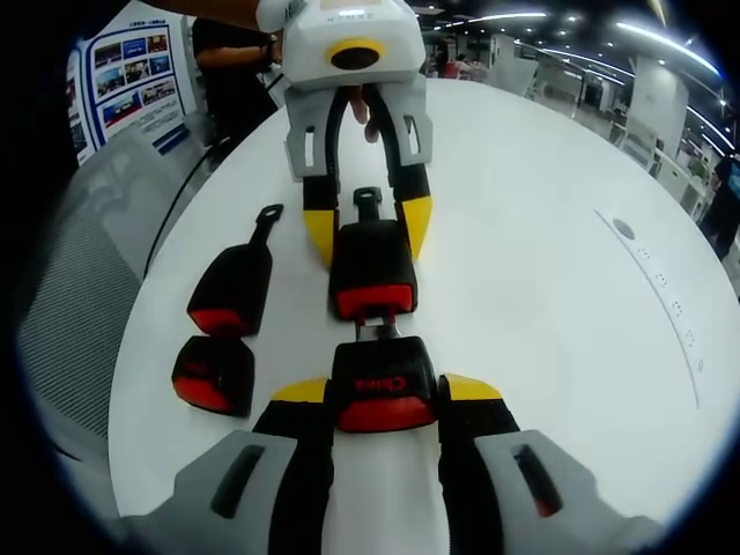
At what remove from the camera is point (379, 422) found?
0.307 ft

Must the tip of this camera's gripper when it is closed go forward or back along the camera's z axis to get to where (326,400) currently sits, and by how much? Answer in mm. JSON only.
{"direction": "back", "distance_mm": 38}

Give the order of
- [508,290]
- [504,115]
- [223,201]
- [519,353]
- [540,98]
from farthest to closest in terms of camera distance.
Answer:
1. [540,98]
2. [504,115]
3. [223,201]
4. [508,290]
5. [519,353]

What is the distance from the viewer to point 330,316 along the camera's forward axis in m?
0.154

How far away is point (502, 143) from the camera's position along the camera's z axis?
0.348 meters

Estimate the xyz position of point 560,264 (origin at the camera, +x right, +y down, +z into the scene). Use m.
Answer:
(0.158, -0.008, 0.167)

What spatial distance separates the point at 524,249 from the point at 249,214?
28.1cm

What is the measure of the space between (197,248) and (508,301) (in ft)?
0.988

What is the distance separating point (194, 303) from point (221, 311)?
2.5cm

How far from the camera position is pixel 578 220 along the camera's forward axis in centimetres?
20.5

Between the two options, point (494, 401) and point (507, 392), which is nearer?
point (494, 401)

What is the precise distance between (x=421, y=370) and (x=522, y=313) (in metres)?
0.087

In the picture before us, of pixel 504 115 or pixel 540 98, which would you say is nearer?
pixel 504 115

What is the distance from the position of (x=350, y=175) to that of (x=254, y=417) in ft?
0.878

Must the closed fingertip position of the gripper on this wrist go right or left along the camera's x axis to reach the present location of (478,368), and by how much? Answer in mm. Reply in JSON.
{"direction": "right", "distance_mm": 54}

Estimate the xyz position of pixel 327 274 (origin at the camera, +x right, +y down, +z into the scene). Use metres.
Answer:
(-0.035, 0.001, 0.177)

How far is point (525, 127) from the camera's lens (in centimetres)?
43.6

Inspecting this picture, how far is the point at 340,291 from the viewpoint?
135 mm

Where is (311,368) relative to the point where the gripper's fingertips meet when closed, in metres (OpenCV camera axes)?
(-0.041, -0.007, 0.006)

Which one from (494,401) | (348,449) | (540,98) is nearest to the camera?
(494,401)

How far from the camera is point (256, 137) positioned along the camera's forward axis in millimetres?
497

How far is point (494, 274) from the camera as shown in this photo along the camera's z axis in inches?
6.52

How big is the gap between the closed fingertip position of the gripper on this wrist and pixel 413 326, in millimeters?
40

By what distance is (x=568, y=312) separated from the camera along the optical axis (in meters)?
0.137

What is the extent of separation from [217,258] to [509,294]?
21.6cm

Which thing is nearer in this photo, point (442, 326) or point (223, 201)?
point (442, 326)

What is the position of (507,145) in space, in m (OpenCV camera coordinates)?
(0.232, -0.228, 0.346)
